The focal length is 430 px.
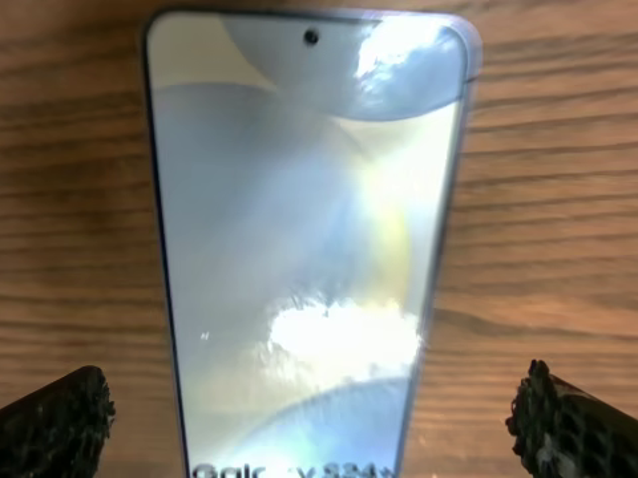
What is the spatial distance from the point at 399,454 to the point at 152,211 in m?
0.116

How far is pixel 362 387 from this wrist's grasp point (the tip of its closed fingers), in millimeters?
45

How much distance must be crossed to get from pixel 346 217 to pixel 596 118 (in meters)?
0.072

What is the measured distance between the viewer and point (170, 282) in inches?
4.62

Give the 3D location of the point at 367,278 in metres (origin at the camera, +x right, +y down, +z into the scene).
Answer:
(0.013, 0.011, 0.119)

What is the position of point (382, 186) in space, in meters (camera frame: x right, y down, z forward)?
(0.016, -0.013, 0.108)

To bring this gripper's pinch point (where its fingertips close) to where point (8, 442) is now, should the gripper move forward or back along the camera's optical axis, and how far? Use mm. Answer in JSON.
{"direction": "back", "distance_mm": 30}

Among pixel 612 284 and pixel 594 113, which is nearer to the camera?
pixel 594 113

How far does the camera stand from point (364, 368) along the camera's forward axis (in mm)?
133

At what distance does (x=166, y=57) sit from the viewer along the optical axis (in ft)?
0.310

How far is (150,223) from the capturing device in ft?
0.389

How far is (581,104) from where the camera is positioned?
0.113 m

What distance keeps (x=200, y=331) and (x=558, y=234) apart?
109 millimetres

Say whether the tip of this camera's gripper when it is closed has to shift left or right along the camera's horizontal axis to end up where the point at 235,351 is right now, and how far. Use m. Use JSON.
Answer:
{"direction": "left", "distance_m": 0.024}

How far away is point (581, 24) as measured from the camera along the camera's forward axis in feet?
0.344

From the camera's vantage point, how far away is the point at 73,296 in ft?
0.415

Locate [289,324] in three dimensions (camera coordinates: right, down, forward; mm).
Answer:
(-9, 25, 124)

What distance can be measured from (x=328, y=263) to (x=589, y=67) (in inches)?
3.30

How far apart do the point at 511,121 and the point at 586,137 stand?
23 mm

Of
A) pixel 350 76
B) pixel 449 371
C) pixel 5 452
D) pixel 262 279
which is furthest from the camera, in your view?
pixel 449 371

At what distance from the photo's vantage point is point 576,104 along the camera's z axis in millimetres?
113

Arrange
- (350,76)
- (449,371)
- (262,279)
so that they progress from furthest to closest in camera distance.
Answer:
(449,371), (262,279), (350,76)

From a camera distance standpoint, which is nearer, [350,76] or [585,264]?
[350,76]

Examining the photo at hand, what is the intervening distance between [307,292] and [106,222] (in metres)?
0.058

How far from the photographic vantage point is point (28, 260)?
0.121m

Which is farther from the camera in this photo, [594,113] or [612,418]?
[594,113]

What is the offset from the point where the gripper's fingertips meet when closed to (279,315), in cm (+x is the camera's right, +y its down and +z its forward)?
(-1.0, -1.2, 2.8)
